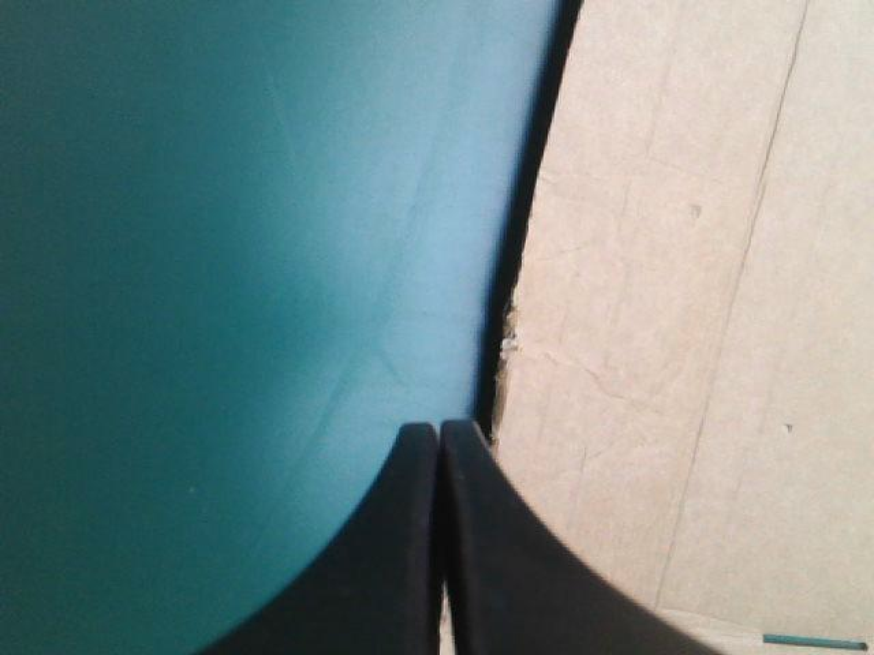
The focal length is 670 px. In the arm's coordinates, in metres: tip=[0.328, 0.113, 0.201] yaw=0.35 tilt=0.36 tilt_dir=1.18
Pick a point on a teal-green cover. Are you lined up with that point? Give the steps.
Teal-green cover: at (206, 273)
Spot straight below the gripper: (349, 351)
Error right in the picture ~ -0.047 m
Error up in the picture ~ 0.030 m
Picture right, in the arm's axes = (cos(yaw), sin(yaw)) = (cos(0.35), sin(0.35)) = (0.939, 0.343)
Picture up, in the arm's axes = (-sin(yaw), cos(yaw)) = (-0.343, 0.939)
Move = error right * picture right + error up * picture up = -0.047 * (0.939, 0.343) + 0.030 * (-0.343, 0.939) = (-0.054, 0.012) m
New position = tip + move = (0.328, 0.113) + (-0.054, 0.012) = (0.274, 0.125) m
Length of the move = sqrt((-0.054)**2 + 0.012**2) = 0.055 m
Lined up (within 0.02 m)? 0.055 >= 0.02, so no
